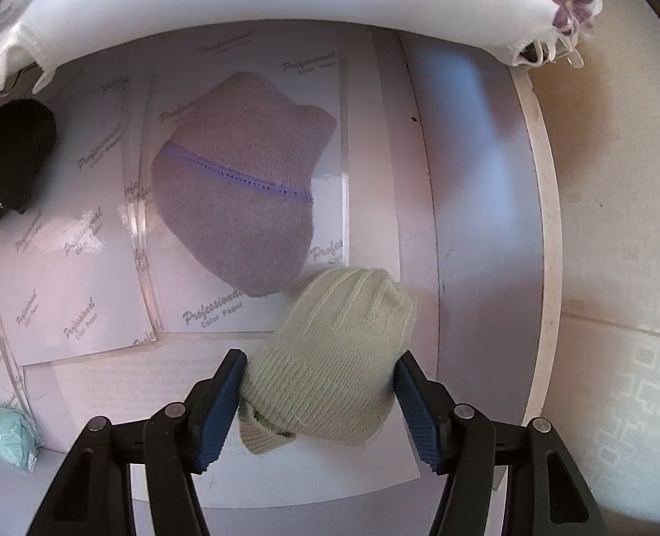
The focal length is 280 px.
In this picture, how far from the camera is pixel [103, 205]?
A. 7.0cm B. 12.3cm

B

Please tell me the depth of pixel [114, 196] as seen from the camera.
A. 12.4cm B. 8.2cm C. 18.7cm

A

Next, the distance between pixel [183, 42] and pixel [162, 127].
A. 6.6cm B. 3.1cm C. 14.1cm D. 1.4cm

A

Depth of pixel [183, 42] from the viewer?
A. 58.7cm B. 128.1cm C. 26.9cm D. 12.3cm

D

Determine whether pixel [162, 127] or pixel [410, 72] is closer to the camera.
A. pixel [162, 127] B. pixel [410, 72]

A

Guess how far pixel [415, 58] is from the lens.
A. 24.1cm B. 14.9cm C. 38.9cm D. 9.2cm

B

